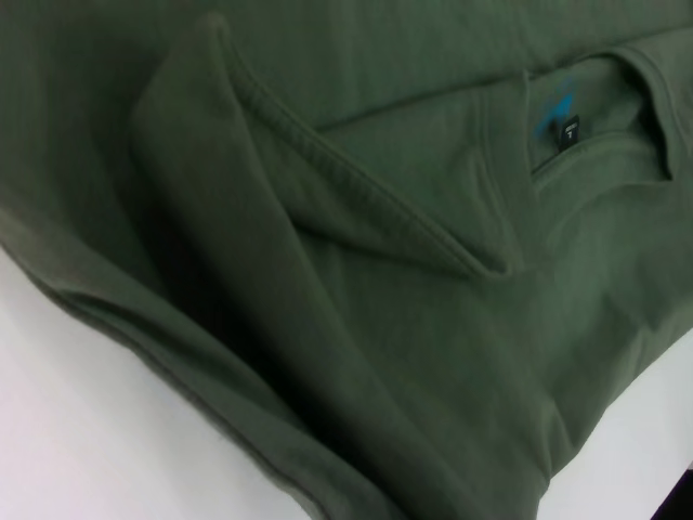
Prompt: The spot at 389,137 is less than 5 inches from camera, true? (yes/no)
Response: no

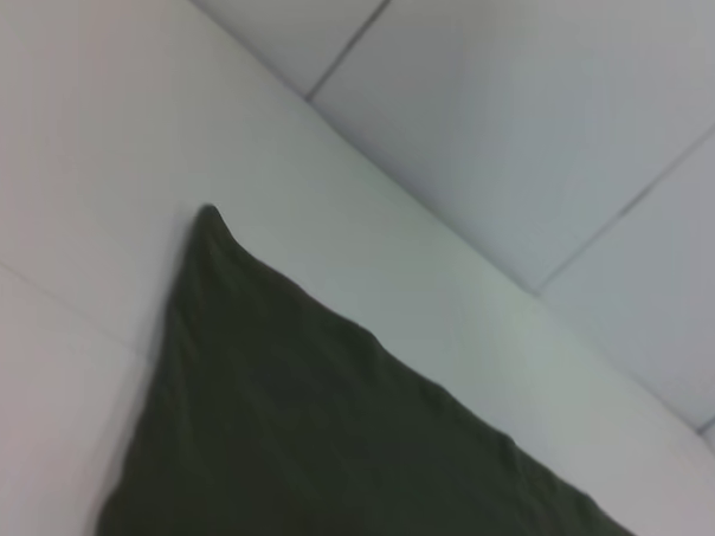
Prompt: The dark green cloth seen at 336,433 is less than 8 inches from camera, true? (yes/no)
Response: no

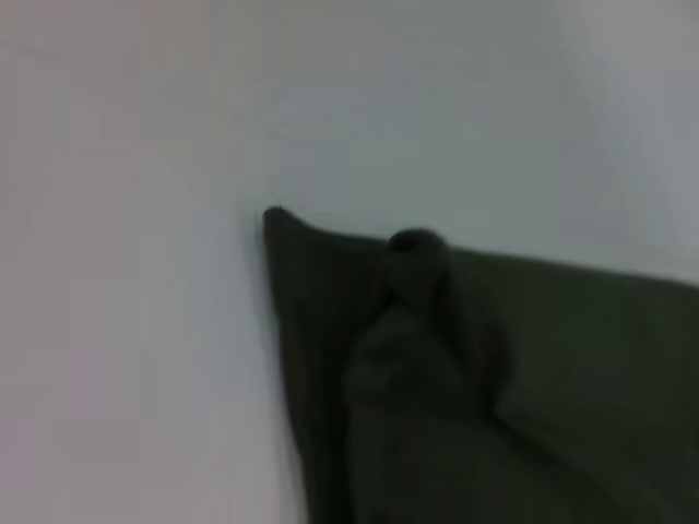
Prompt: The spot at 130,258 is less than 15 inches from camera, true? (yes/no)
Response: yes

